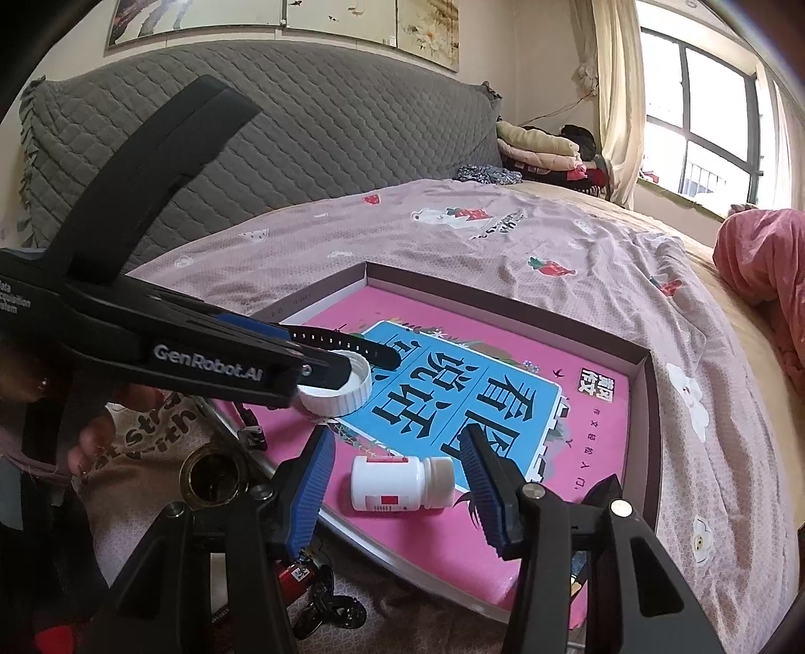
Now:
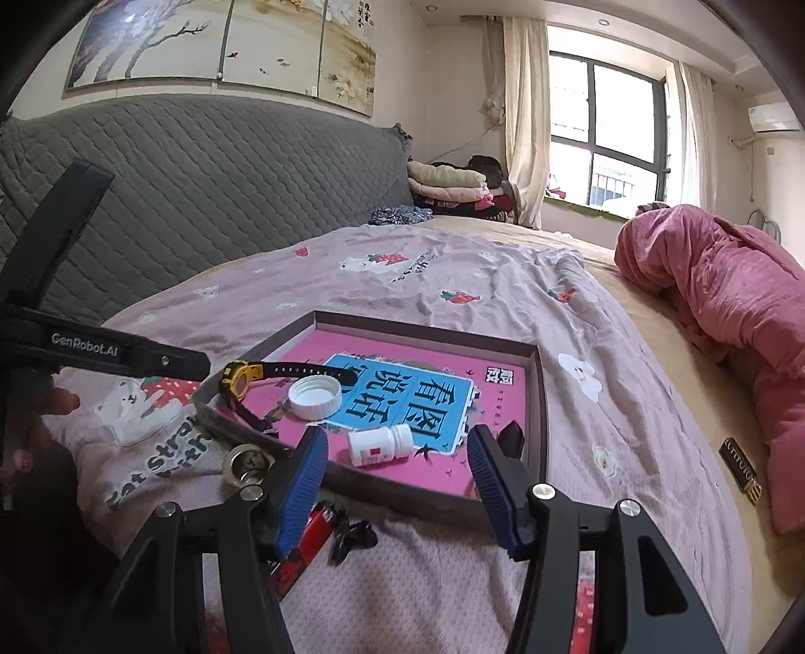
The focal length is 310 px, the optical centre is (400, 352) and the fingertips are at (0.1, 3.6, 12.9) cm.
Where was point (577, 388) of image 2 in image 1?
[688, 419]
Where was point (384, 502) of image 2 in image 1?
[388, 574]
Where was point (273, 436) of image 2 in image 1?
[255, 438]
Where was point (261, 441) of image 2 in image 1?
[236, 445]
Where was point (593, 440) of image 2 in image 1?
[696, 506]
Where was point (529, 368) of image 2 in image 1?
[635, 380]
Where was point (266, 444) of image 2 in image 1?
[241, 451]
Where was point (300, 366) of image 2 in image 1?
[326, 335]
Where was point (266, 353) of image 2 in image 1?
[290, 313]
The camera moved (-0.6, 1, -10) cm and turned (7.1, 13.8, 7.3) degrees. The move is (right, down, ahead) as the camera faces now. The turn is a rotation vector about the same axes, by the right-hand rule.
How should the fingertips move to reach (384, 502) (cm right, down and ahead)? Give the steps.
In image 1: (388, 574)
Lens distortion: too large to triangulate
Depth by eye ~ 19.4 cm
Right of the camera ~ -1.1 cm
Down from the camera ~ 10.3 cm
From the fingertips = (right, down, depth) - fingertips = (-1.1, 10.3, 19.4) - (0.1, 3.6, 12.9) = (-1.2, 6.7, 6.5) cm
If I closed now, would that point be between the fingertips? no
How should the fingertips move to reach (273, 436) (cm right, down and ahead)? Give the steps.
In image 1: (255, 438)
Lens distortion: large, but it has little effect on this depth
With the camera's turn undone = (255, 438) rotated by (-7.1, -13.8, -7.3) degrees = (157, 527)
Shift in x = 157 - 273 = -116 px
Pixels from centre = 157 - 400 = -243 px
Depth = (focal length * move right - pixels from centre * move ahead) / shift = (310 * (-0.6) - (-243) * (-10)) / (-116) = (-186 - 2430) / (-116) = -2616 / (-116) = 22.6 cm
Right of the camera ~ -10.1 cm
Down from the camera ~ 6.7 cm
From the fingertips = (right, down, depth) - fingertips = (-10.1, 6.7, 22.6) - (0.1, 3.6, 12.9) = (-10.2, 3.1, 9.7) cm
If I closed now, would that point be between the fingertips? no
